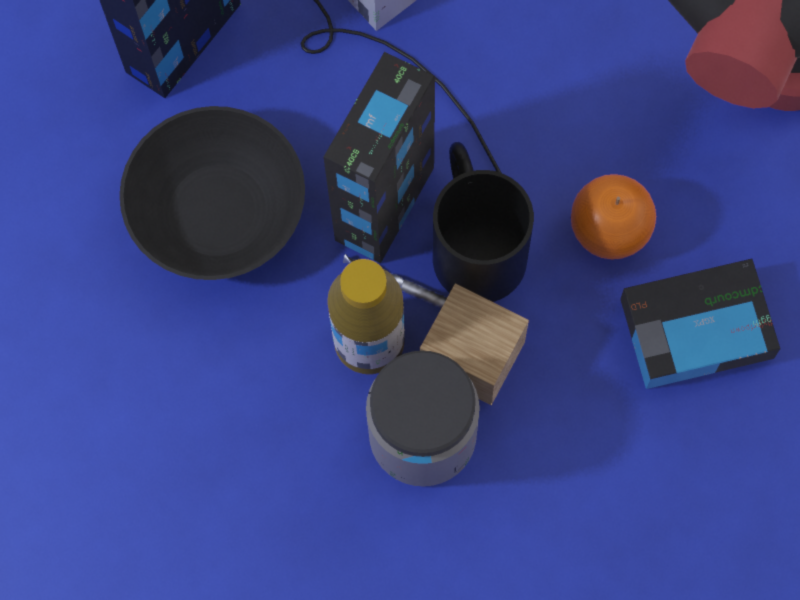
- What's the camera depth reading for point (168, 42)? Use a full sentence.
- The z-distance from the camera to point (168, 42) is 1.36 m.
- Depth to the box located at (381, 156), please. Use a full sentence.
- Relative to the camera, the box located at (381, 156) sits at a depth of 1.23 m.
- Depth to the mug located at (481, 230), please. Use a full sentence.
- The distance from the camera to the mug located at (481, 230) is 1.38 m.
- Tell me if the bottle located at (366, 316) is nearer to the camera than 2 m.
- yes
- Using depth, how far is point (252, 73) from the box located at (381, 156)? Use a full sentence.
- The distance of point (252, 73) from the box located at (381, 156) is about 0.24 m.
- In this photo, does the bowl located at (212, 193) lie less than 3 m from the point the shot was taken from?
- yes
